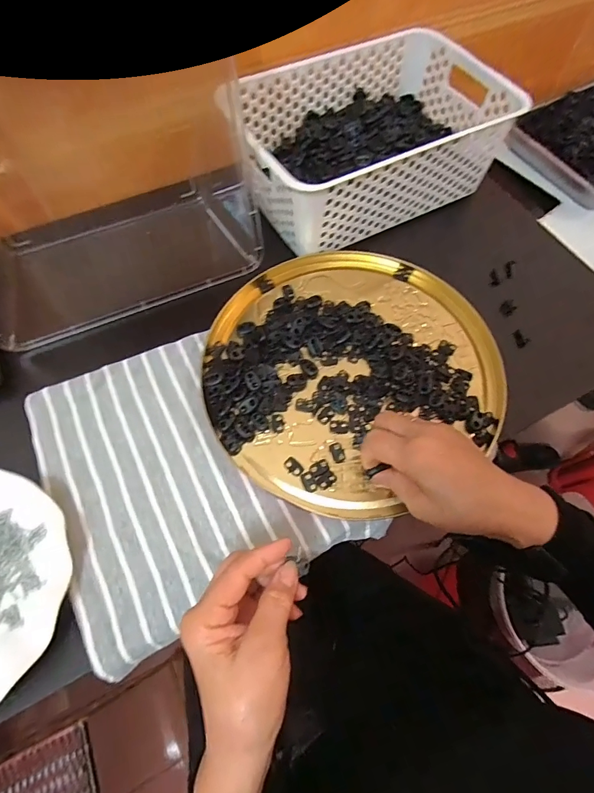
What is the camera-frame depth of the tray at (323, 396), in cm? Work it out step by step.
Edges: (201, 385), (508, 387)
True size across the view ≈ 31.4 cm
Size in pixels = √((508 - 201)² + (387 - 385)²) = 307 px
Focal length ≈ 410 px
Depth = focal length × true size / size in pixels = 410 × 31.4 / 307 = 41.9 cm
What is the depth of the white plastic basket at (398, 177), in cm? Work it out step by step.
Edges: (252, 181), (532, 100)
True size across the view ≈ 35.3 cm
Size in pixels = √((532 - 252)² + (181 - 100)²) = 291 px
Depth = focal length × true size / size in pixels = 410 × 35.3 / 291 = 49.7 cm
